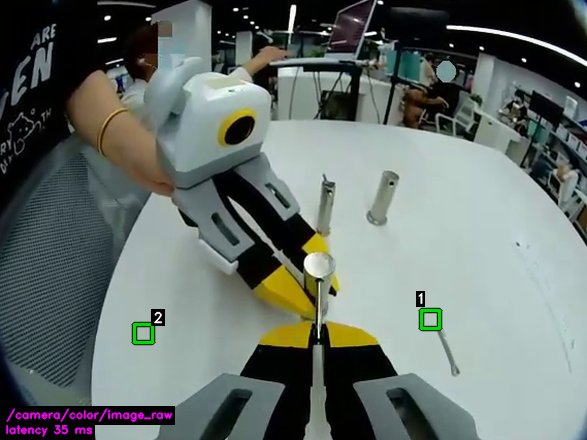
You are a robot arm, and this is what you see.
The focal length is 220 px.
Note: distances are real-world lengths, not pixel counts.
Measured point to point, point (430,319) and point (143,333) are 26.3 cm apart.
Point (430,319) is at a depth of 15.6 cm.
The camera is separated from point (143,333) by 14.3 cm.
